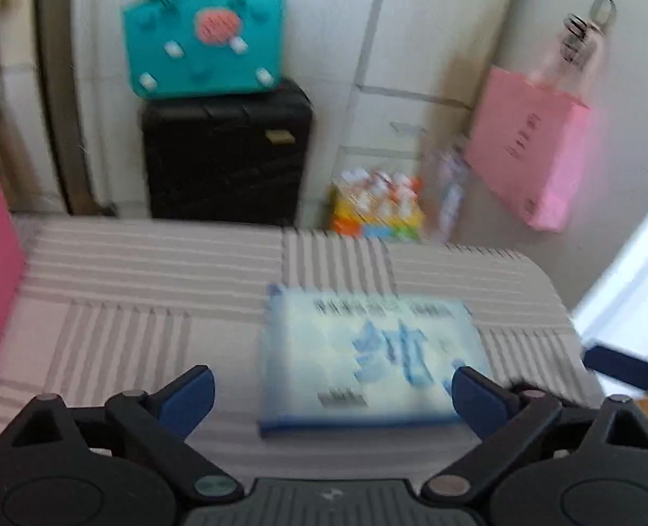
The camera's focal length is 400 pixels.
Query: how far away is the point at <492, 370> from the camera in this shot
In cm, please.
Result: About 23.0 centimeters
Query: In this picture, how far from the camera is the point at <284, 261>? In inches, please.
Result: About 10.3 inches
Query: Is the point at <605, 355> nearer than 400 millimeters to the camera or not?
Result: Yes
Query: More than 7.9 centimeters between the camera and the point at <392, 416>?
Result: Yes
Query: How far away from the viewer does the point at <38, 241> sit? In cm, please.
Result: About 23.0 centimeters
